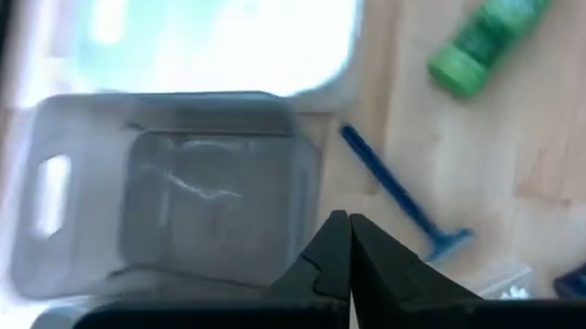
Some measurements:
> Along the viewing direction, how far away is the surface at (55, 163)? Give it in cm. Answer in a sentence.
The estimated depth of the surface at (55, 163) from the camera is 27.3 cm.
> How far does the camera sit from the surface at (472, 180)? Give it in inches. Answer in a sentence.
The depth of the surface at (472, 180) is 9.0 in.
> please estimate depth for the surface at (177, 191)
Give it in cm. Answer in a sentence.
Looking through the camera, the surface at (177, 191) is about 30.2 cm away.
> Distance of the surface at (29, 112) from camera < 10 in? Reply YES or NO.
NO
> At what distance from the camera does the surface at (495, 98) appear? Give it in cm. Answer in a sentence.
Seen from the camera, the surface at (495, 98) lies at a depth of 23.0 cm.
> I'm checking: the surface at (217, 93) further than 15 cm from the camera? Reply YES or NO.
YES
